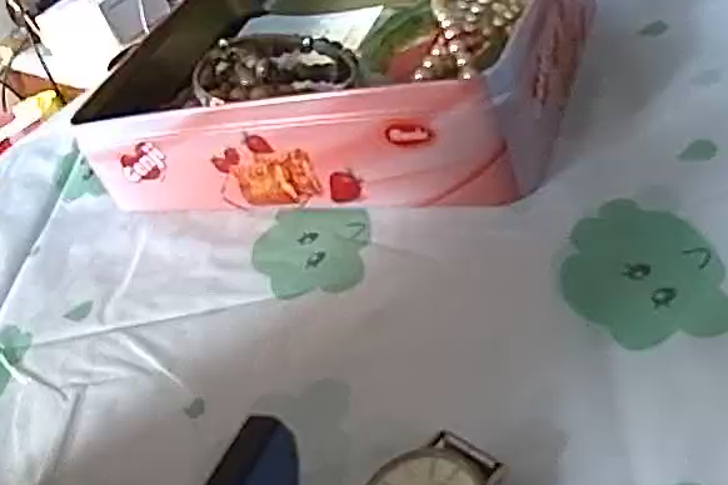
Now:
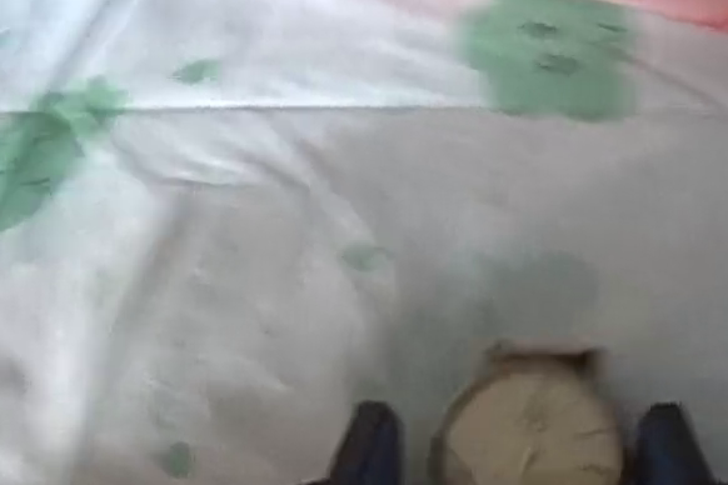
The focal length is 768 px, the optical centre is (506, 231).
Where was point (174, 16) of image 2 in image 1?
[61, 275]
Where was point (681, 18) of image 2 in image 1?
[401, 205]
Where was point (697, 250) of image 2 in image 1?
[412, 357]
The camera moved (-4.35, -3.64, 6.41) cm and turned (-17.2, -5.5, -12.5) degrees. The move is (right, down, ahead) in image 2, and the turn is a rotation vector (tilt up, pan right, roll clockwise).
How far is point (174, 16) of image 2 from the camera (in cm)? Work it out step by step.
In image 1: (61, 275)
Lens distortion: too large to triangulate
Depth by eye ≈ 22.2 cm
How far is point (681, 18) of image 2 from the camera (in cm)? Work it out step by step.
In image 1: (401, 205)
Lens distortion: too large to triangulate
Depth by eye ≈ 18.8 cm
